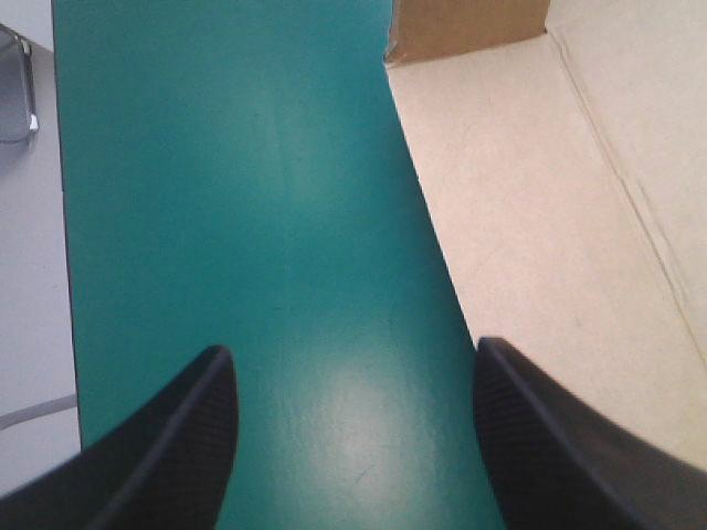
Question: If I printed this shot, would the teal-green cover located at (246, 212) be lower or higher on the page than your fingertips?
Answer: higher

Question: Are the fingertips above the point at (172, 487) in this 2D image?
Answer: yes

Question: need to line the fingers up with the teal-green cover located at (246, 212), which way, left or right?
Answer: left

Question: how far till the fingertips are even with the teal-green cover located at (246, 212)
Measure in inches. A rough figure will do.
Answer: 10

